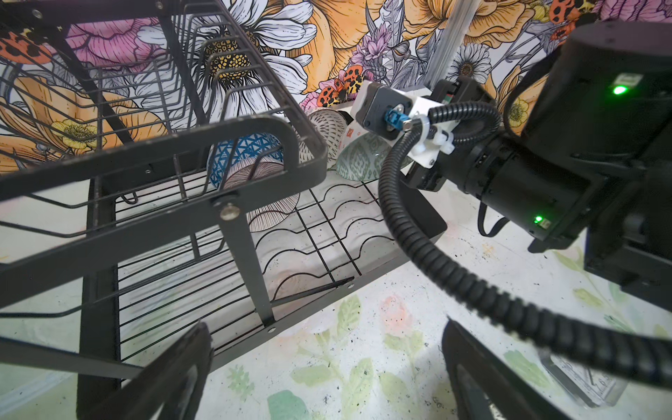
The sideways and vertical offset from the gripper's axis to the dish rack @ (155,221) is 6.5 centimetres to the left and 4.1 centimetres up.
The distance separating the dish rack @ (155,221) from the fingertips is 7.9 centimetres.
